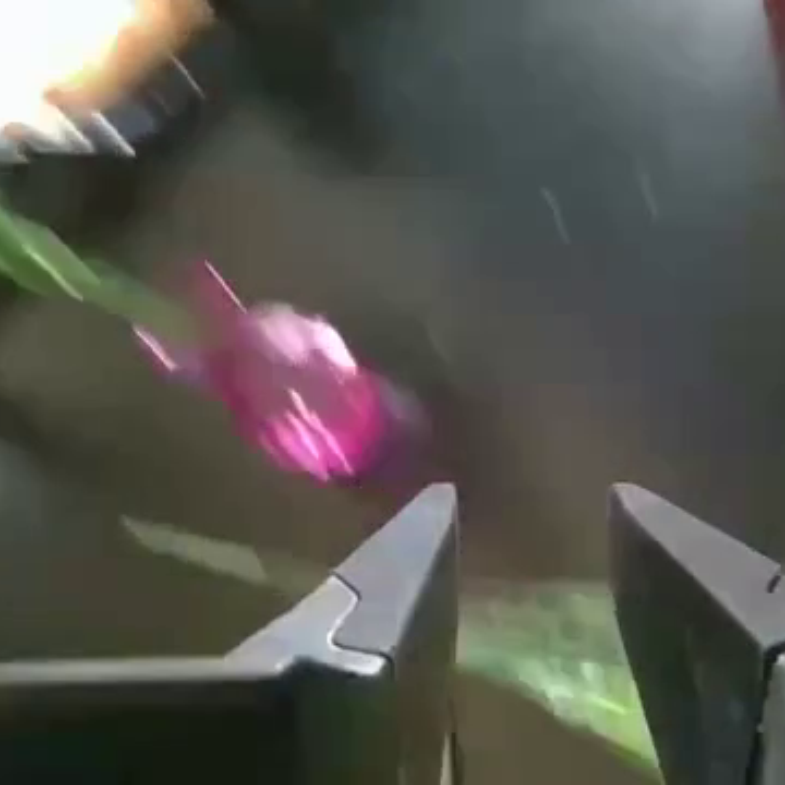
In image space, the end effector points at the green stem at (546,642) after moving down.
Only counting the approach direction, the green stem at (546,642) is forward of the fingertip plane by 0.130 m.
